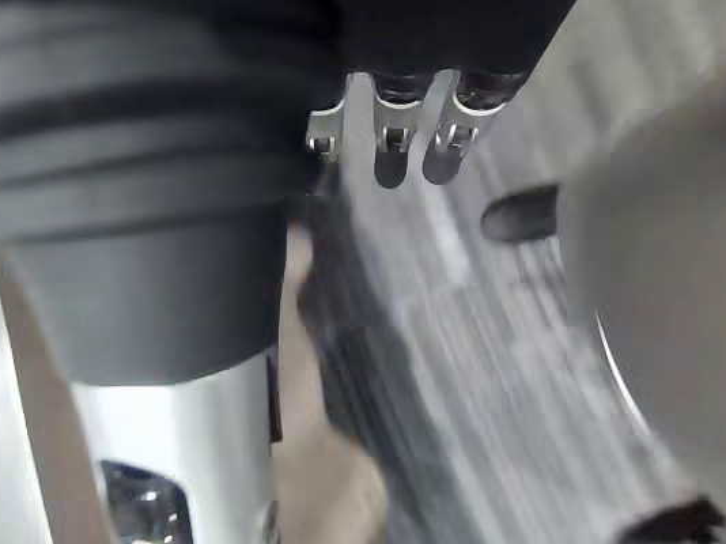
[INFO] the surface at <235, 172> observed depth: 2.1 in
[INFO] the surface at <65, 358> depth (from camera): 2.3 in
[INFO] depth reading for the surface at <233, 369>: 2.5 in
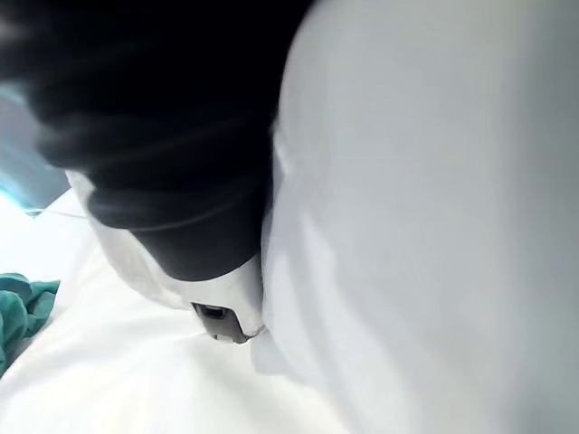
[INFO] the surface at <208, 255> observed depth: 2.6 in
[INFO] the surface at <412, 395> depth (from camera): 2.4 in
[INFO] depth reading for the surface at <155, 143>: 2.0 in
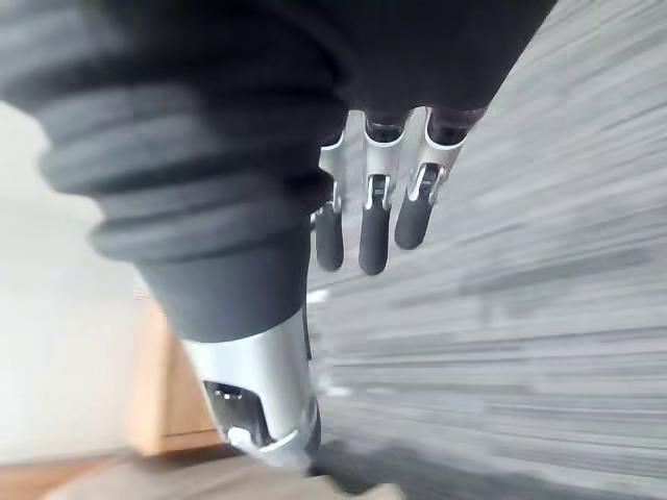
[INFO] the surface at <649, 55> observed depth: 19.9 in
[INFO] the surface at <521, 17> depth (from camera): 2.9 in
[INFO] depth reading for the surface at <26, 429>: 35.6 in
